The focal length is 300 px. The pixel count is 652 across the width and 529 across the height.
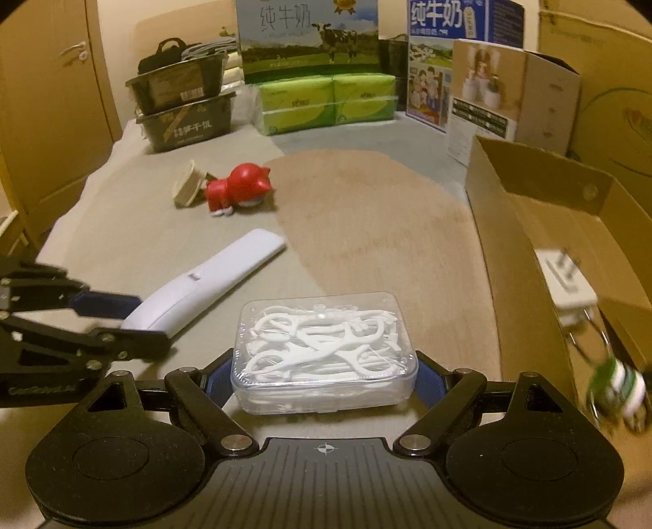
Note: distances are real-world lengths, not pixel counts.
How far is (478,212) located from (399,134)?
283 mm

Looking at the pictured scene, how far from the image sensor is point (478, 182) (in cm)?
24.6

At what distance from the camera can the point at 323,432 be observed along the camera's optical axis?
13.9 cm

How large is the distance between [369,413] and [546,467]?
0.369ft

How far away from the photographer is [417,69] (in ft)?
1.52

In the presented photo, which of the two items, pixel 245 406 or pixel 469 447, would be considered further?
pixel 245 406

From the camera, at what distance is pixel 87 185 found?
44.7 centimetres

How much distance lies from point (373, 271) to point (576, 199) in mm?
294

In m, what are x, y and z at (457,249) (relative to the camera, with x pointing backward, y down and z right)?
(-0.236, -0.027, 0.110)

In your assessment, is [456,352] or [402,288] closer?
[456,352]

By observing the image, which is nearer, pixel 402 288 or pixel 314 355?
pixel 314 355

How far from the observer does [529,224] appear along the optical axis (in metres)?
0.26

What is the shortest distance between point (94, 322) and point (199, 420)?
20.4 centimetres

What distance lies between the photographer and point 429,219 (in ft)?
0.88

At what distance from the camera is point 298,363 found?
116mm

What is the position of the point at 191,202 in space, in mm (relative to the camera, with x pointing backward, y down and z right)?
(-305, -87, -145)

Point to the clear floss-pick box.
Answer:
(324, 352)

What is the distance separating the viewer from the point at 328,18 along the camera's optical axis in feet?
1.32
